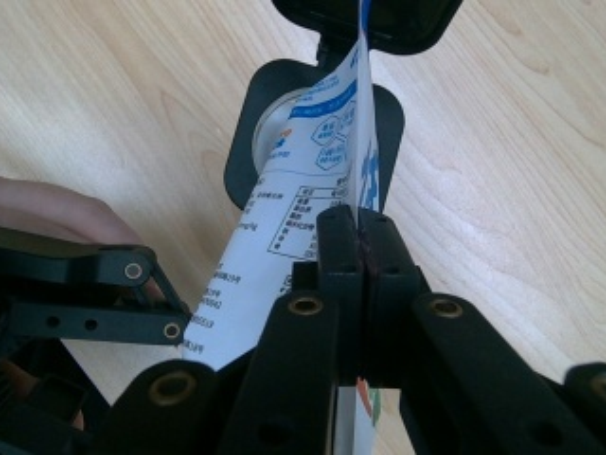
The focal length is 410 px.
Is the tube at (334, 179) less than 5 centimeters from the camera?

no

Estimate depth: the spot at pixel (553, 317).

27.1 centimeters

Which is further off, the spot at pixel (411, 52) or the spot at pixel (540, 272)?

the spot at pixel (540, 272)

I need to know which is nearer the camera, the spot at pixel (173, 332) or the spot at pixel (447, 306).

the spot at pixel (447, 306)

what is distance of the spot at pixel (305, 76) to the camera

18.6 centimeters

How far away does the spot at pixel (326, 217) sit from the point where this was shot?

10.7 centimeters

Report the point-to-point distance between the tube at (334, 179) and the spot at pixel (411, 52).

8.9 centimeters

